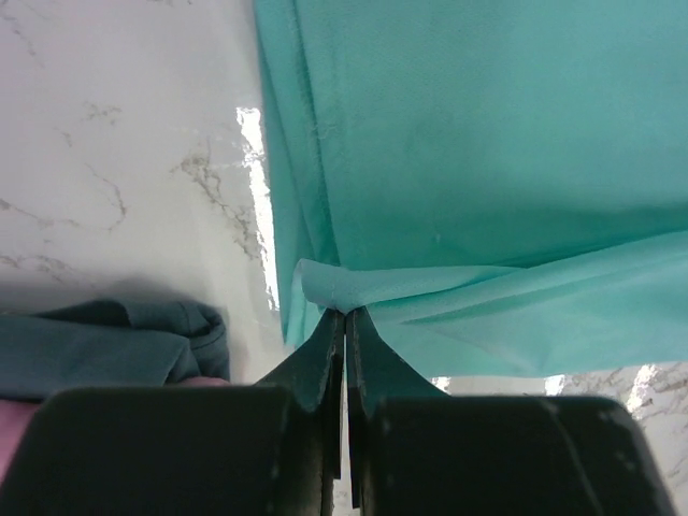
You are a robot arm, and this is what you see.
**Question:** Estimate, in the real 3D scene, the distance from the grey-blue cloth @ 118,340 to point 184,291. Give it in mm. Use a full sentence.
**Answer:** The vector from the grey-blue cloth @ 118,340 to point 184,291 has a length of 38 millimeters.

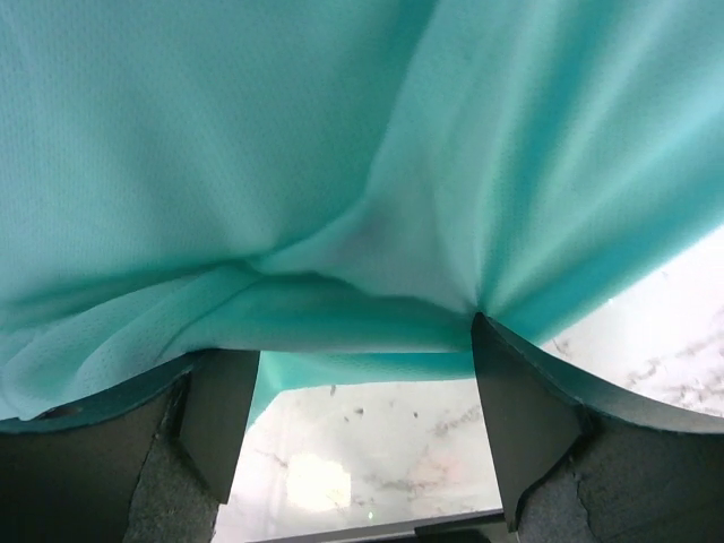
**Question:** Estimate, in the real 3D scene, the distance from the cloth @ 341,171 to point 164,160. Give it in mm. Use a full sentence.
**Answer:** The vector from the cloth @ 341,171 to point 164,160 has a length of 45 millimeters.

